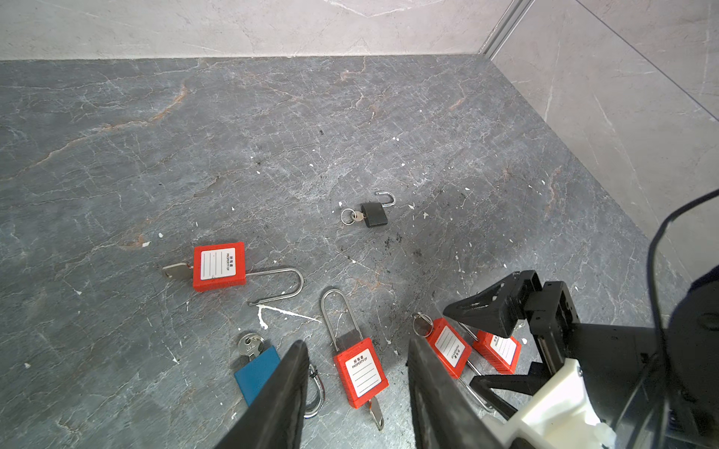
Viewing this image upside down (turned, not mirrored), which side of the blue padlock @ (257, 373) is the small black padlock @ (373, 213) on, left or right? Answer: Left
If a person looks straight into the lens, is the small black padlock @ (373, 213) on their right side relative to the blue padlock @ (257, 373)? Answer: No
